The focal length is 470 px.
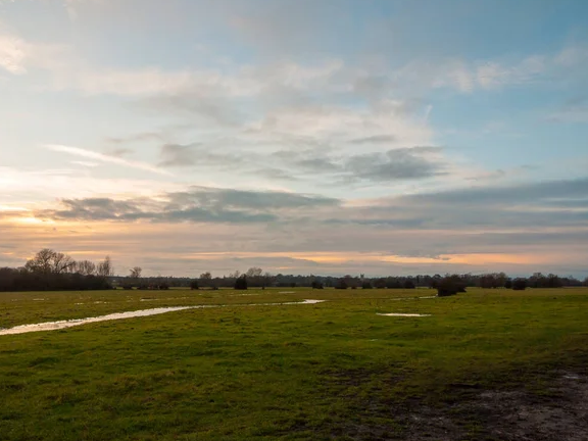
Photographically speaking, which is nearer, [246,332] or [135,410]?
[135,410]

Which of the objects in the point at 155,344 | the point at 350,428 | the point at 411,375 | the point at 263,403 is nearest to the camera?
the point at 350,428

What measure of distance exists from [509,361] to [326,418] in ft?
42.0

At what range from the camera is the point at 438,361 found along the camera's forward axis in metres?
23.0

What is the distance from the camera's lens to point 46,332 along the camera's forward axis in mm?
34078

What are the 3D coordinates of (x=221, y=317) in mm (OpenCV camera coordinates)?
(-6674, 8942, 43317)

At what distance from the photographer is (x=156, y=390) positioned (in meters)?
17.9

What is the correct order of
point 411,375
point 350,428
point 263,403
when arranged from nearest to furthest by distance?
point 350,428 < point 263,403 < point 411,375

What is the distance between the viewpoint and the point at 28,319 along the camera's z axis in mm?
46423

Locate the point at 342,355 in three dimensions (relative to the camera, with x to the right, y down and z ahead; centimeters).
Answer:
(251, 702, 2455)

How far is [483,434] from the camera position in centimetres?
1344

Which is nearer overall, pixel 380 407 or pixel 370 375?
pixel 380 407

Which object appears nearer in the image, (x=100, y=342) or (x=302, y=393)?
(x=302, y=393)

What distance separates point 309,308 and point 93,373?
1459 inches

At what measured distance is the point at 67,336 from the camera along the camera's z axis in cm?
3146

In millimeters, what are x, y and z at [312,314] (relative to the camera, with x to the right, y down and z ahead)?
(1859, 9330, 46699)

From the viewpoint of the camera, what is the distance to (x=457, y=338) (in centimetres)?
3051

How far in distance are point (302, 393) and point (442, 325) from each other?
2220cm

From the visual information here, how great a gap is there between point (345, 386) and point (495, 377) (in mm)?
6630

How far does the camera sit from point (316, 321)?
4035cm

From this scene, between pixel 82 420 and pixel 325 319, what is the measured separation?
2935cm

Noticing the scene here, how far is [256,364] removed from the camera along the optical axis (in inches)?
885

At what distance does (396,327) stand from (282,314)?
568 inches
